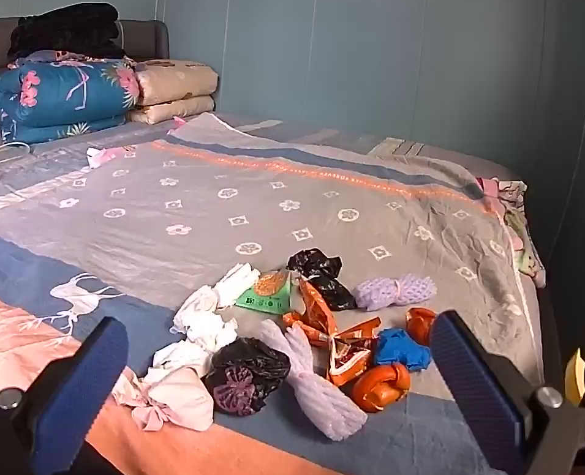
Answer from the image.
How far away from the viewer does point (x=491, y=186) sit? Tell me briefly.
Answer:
Looks like 98 centimeters.
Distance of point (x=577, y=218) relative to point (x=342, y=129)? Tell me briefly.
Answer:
Roughly 128 centimeters in a straight line.
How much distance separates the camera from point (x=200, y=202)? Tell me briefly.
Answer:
81 centimeters.
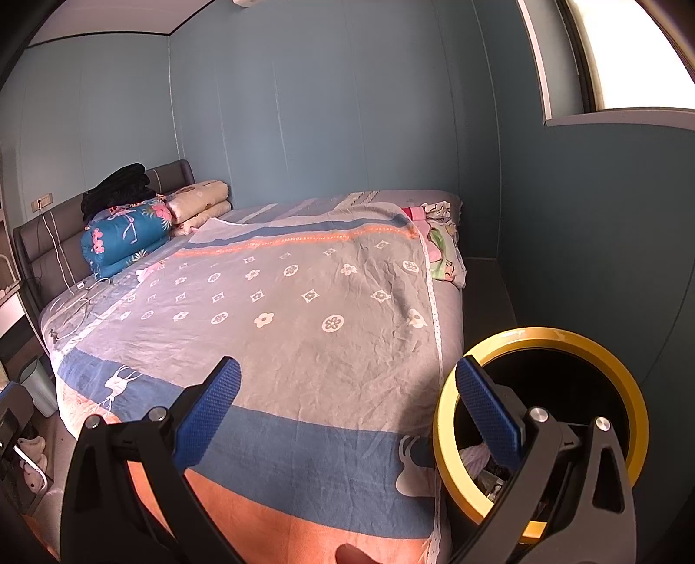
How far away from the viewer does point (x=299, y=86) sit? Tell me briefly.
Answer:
Looks like 148 centimeters.
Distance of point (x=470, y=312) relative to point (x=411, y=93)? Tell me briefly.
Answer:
Roughly 132 centimeters in a straight line.
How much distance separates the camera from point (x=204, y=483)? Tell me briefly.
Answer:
22 centimeters.
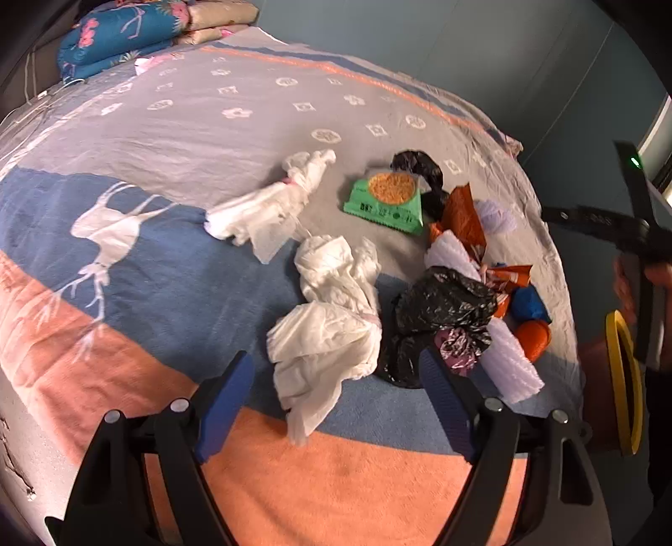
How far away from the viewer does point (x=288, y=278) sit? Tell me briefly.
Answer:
Looks like 18 centimeters.
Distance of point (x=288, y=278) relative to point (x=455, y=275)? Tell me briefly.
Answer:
Roughly 11 centimeters in a straight line.
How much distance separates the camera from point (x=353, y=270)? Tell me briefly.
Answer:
18 centimeters.
